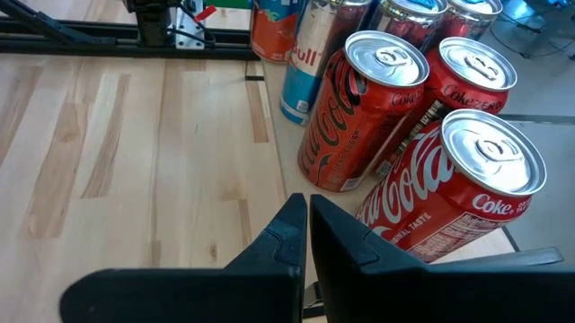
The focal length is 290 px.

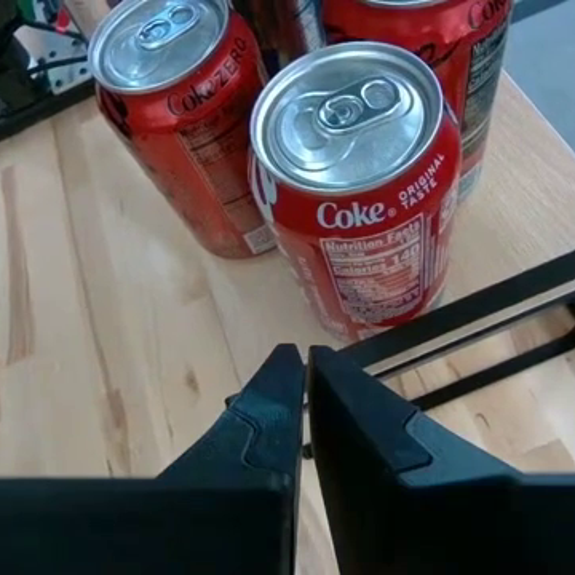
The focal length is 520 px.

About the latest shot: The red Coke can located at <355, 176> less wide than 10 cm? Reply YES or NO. YES.
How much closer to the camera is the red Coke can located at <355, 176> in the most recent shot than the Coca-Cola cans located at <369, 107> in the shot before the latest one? 3 cm.
